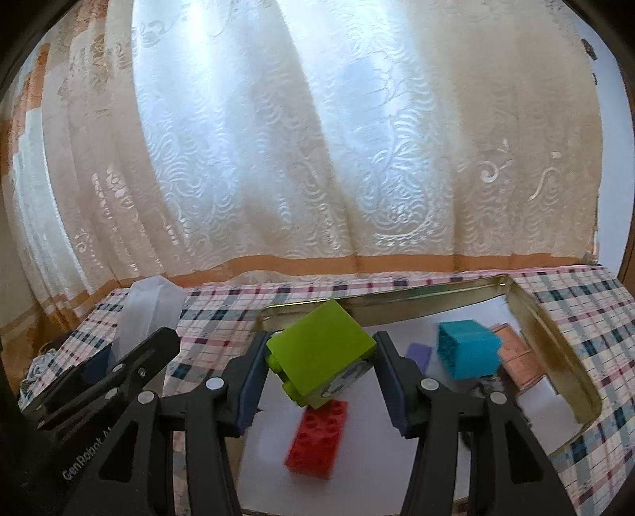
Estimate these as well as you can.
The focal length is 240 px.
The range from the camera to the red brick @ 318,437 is 14.5 centimetres.
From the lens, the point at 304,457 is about 13.1 centimetres away.
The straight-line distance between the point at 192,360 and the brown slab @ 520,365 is 35.7 centimetres.
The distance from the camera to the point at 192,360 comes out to 26.1 centimetres.
